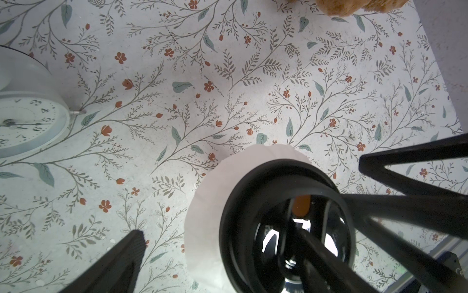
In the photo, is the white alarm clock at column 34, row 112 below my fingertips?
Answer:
no
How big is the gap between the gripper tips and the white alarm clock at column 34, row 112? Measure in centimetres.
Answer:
23.9 cm
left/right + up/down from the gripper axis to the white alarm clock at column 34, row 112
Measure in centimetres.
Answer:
left by 20.7 cm; up by 3.7 cm
